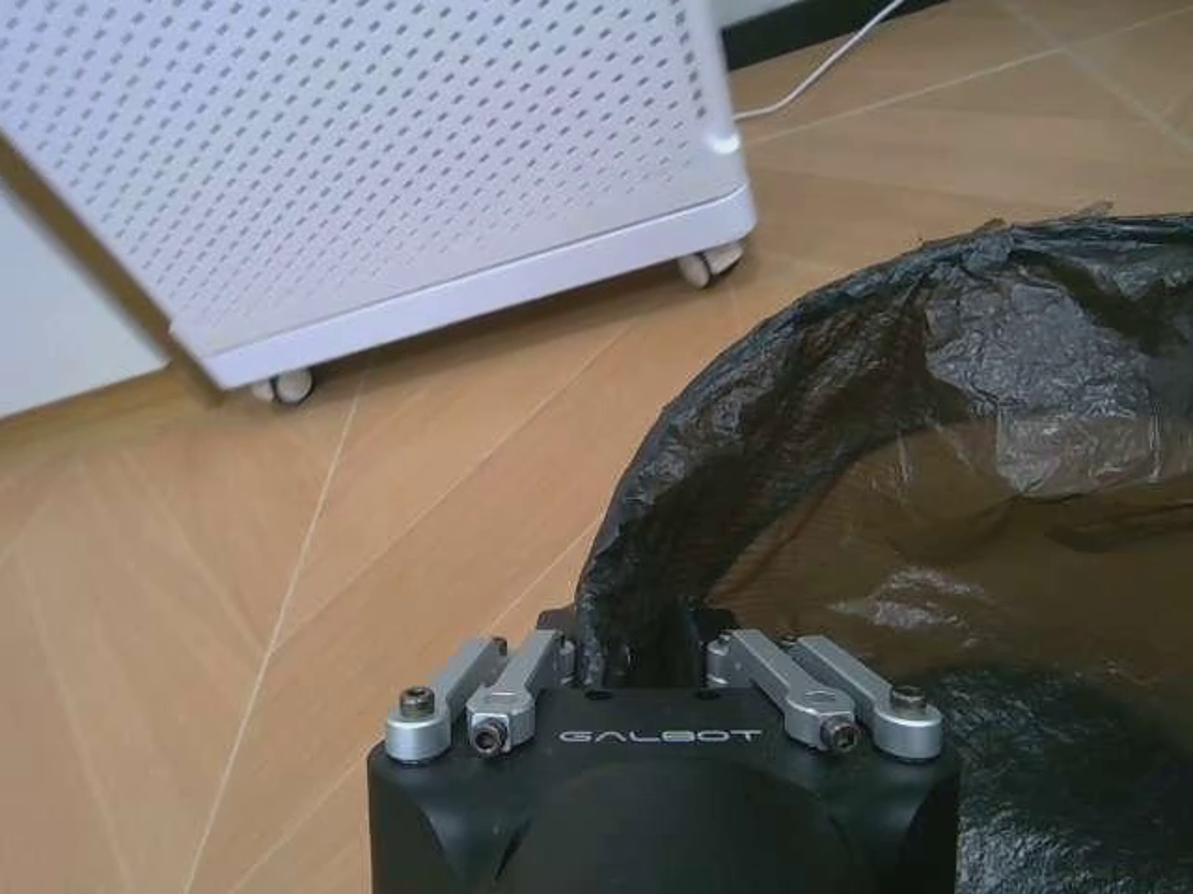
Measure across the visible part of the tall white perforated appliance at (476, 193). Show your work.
True size ≈ 56.7 cm
Opposite edges: (60, 193), (748, 193)
Size in the image = 748 − 60 = 688 px
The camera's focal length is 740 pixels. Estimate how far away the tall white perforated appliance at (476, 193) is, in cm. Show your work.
Depth = focal length × true size ÷ size in the image = 740 × 56.7 ÷ 688 = 61.0 cm
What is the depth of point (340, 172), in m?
0.586
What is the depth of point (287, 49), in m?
0.520
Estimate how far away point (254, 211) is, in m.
0.609
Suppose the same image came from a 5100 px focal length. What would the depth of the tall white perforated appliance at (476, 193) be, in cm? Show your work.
Depth = focal length × true size ÷ size in the image = 5100 × 56.7 ÷ 688 = 420.3 cm
